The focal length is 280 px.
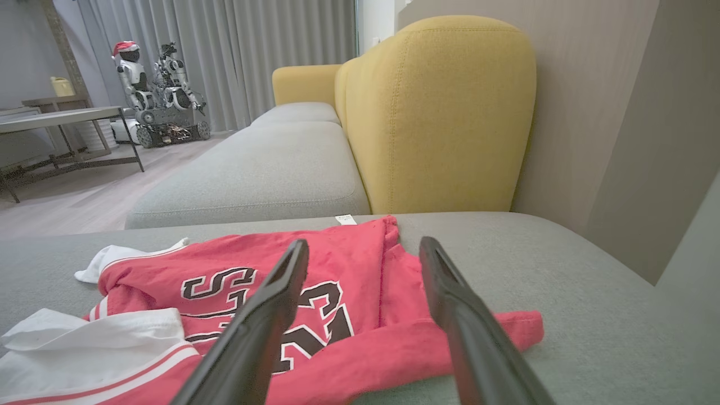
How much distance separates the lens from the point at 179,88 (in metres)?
2.84

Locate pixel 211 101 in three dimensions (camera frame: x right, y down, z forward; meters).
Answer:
(-1.797, -1.495, 3.311)

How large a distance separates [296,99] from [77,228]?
199.8 centimetres

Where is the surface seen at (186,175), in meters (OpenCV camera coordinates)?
(-0.450, -0.128, 0.711)

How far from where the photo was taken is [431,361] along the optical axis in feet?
0.63

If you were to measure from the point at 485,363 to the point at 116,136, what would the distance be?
4.03 meters

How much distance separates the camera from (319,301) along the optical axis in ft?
0.87

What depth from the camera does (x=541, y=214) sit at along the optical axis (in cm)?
56.0

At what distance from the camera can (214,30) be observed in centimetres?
300.6

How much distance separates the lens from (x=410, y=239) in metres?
0.37

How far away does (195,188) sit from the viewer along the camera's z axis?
0.64 metres

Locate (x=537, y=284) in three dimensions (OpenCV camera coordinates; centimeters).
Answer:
(18.8, 6.3, 29.1)

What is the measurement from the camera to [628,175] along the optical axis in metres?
0.43

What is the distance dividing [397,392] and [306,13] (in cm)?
382.6

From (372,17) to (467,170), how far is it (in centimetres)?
230.2

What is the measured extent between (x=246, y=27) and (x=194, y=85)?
0.90 metres

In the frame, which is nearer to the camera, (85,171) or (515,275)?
(515,275)

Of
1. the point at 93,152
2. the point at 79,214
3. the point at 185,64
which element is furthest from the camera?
the point at 185,64

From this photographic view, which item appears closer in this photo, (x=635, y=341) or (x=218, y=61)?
(x=635, y=341)

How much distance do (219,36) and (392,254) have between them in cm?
382.5

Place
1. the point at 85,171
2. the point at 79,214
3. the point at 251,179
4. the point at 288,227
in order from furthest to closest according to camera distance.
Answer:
the point at 85,171 > the point at 79,214 > the point at 251,179 > the point at 288,227

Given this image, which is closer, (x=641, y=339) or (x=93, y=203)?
(x=641, y=339)

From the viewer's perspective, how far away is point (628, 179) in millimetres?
430
